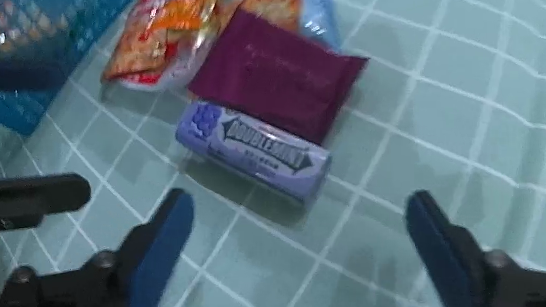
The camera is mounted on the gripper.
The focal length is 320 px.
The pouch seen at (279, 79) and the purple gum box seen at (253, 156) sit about 4 centimetres from each other.
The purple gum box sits 14 centimetres from the camera.
